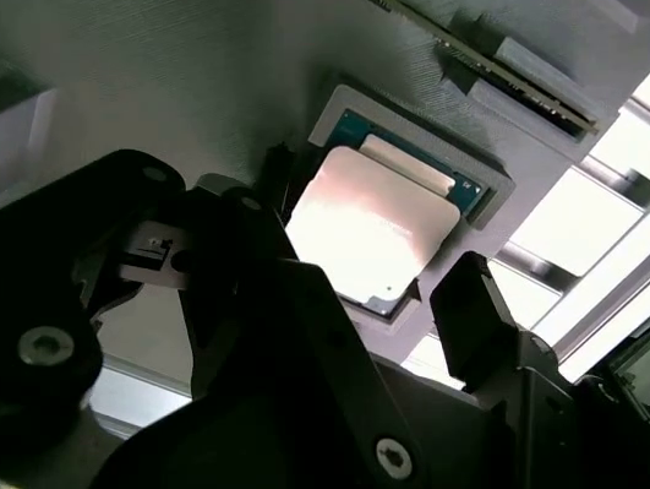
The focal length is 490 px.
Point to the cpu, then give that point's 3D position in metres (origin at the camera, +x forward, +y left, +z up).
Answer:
(366,227), at (0.140, -0.012, 0.005)

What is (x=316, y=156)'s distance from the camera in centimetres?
14.1

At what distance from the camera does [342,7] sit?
12.3cm

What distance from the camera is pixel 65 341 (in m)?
0.066

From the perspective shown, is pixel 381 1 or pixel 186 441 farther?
pixel 381 1

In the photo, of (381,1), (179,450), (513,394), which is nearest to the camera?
(179,450)

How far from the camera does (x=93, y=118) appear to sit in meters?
0.139

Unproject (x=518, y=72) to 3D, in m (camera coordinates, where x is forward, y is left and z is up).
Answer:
(0.109, -0.044, 0.039)

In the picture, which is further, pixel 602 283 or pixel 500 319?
pixel 602 283

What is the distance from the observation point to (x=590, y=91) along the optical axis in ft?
0.434

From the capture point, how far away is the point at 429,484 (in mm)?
64

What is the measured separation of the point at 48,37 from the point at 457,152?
112 mm

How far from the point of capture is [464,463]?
0.076 meters

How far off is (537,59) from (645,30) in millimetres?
42

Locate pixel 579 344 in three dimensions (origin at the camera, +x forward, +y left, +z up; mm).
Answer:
(189, -101, -40)

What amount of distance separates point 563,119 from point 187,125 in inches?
3.91

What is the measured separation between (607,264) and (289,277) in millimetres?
132

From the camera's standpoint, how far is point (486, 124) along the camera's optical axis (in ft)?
0.450
